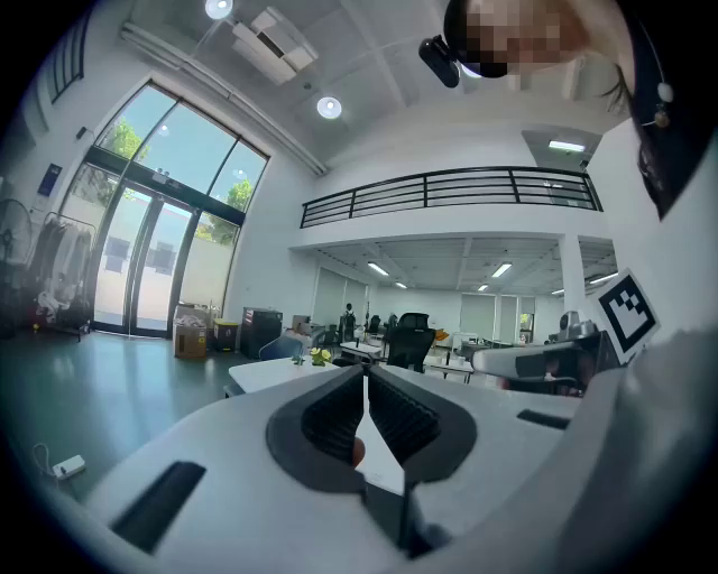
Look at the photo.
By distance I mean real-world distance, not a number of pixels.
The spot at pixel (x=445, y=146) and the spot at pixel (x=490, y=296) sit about 17.8 ft from each other.
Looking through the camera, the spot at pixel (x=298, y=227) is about 13.3 ft away.
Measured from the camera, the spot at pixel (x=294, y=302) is 13.3 ft away.
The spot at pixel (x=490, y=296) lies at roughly 18.1 ft from the camera.
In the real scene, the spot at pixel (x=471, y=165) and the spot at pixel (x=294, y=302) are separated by 15.5 ft, point to point.
